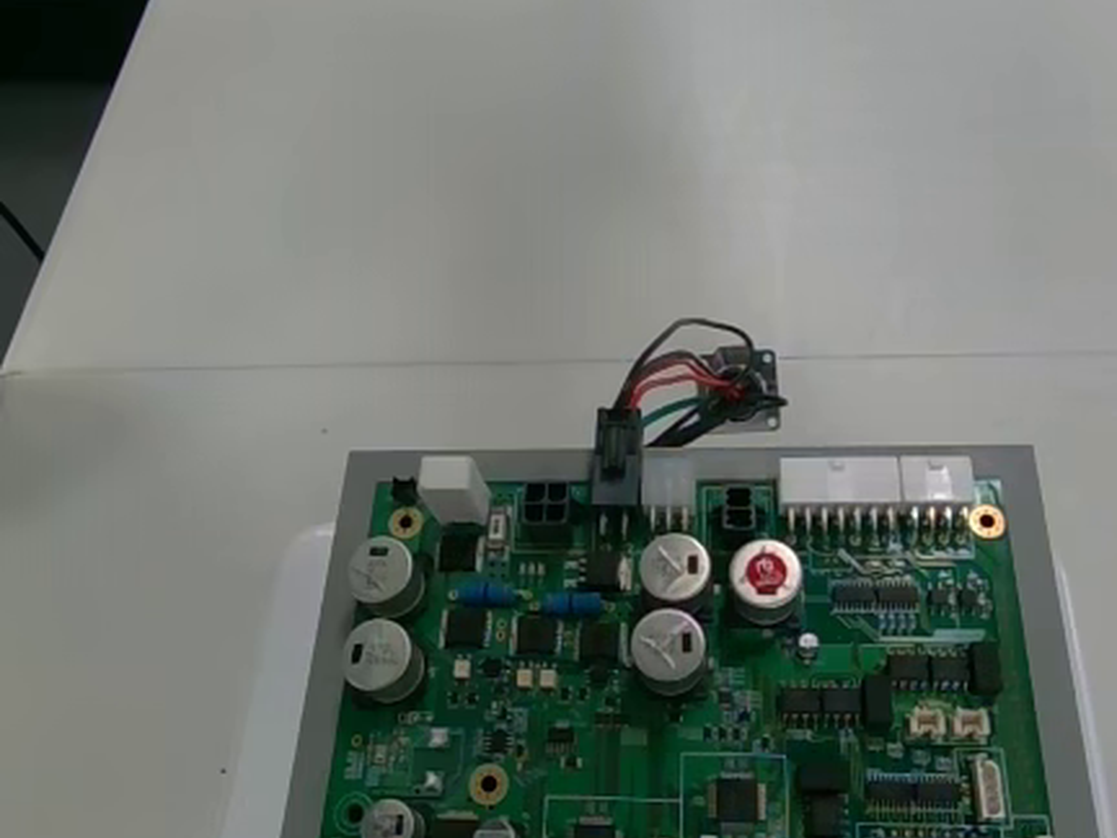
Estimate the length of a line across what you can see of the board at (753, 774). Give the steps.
Physical size ≈ 17.5 cm
Endpoints: (333, 753), (1046, 789)
Size in pixels = sqrt((1046 - 333)^2 + (789 - 753)^2) = 714 px
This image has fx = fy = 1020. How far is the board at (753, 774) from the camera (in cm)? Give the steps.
Distance from the camera = focal length * physical size / size in pixels = 1020 * 17.5 / 714 = 25.0 cm
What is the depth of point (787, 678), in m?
0.26
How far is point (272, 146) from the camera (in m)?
0.58
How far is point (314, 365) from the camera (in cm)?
49.6
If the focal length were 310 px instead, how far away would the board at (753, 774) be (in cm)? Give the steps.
Distance from the camera = focal length * physical size / size in pixels = 310 * 17.5 / 714 = 7.6 cm
